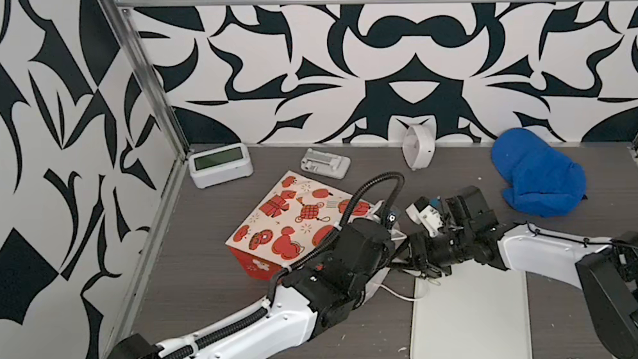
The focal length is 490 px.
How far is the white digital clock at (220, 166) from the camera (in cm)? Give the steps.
Opposite edges: (188, 173), (252, 158)
Physical span ~ 14.9 cm
Apparent span = sqrt((252 - 188)**2 + (173 - 158)**2) = 66 px
Distance = focal length * physical span / apparent span = 490 * 14.9 / 66 = 110.6 cm
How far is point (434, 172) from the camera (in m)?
1.17
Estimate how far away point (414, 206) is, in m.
0.93
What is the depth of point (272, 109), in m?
1.20
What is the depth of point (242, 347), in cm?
50.2
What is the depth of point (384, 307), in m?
0.94
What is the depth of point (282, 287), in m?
0.59
